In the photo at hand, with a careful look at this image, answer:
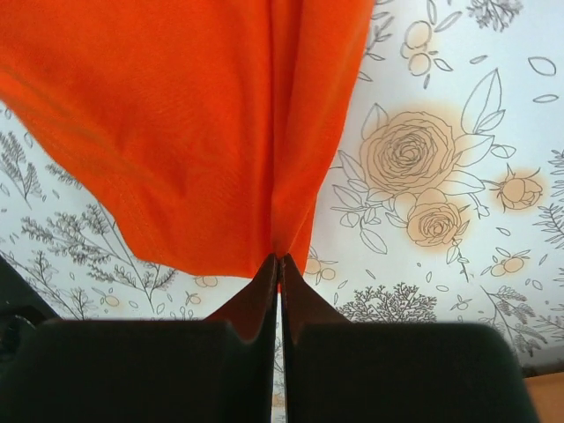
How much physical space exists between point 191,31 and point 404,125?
9.4 cm

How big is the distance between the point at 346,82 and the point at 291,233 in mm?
68

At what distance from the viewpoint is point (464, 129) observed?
0.477ft

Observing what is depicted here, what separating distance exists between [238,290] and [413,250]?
0.333 feet

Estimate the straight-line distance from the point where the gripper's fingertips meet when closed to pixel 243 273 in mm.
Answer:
47

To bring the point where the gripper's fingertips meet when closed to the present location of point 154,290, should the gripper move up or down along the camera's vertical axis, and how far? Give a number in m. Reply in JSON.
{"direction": "down", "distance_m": 0.027}

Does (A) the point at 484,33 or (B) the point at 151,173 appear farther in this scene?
(B) the point at 151,173

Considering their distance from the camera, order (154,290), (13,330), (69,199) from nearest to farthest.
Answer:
(69,199) < (154,290) < (13,330)

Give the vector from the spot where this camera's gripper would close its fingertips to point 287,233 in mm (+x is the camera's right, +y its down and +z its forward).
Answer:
(4, -11, 10)

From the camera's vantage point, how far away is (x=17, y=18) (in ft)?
0.44

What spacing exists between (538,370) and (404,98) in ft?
0.69

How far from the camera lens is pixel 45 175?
172mm

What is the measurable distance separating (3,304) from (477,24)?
1.003 feet

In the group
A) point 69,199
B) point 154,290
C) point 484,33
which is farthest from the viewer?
point 154,290

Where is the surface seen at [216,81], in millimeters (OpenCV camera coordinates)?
(-27, -55, 142)

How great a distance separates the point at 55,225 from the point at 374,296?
0.18 m

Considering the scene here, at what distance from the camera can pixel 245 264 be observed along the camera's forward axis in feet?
0.61

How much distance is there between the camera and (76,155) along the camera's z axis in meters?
0.16

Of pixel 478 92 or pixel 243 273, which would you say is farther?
pixel 243 273

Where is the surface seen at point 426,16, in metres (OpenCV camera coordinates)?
(0.052, -0.072, 0.124)

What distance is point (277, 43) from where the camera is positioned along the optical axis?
13.1cm

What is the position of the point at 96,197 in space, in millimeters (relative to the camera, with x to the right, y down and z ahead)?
(-93, -9, 173)

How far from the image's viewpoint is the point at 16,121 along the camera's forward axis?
15.7 centimetres

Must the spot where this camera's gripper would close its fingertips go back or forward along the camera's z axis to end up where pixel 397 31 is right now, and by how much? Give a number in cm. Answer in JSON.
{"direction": "back", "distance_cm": 2.2}

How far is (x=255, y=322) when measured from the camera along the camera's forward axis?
76 mm

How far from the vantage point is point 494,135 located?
14.6 cm

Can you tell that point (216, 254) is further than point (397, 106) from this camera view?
Yes
